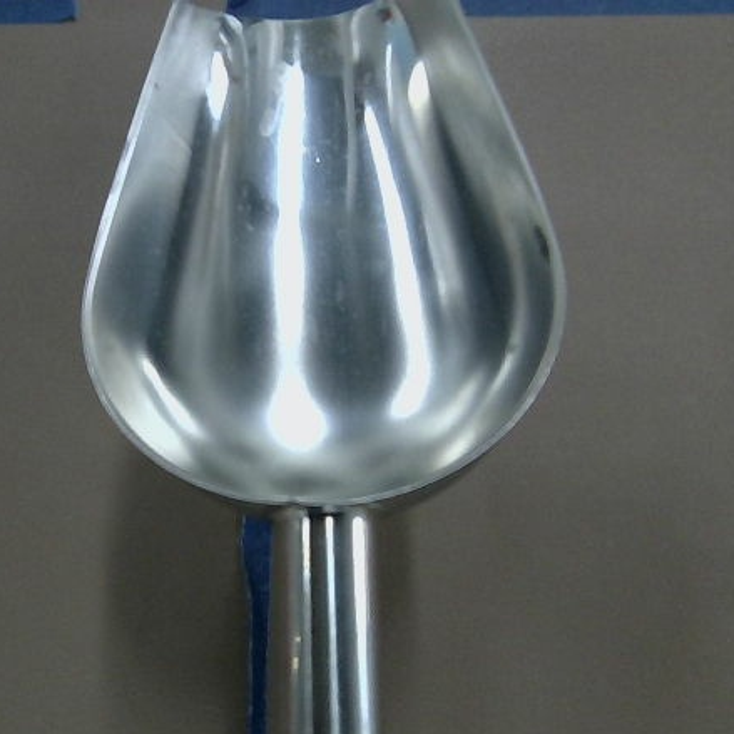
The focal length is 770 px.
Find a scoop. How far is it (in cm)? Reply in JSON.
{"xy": [323, 310], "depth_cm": 18.4}
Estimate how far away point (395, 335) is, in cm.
18.1
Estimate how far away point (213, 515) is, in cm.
25.2
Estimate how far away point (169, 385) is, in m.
0.18
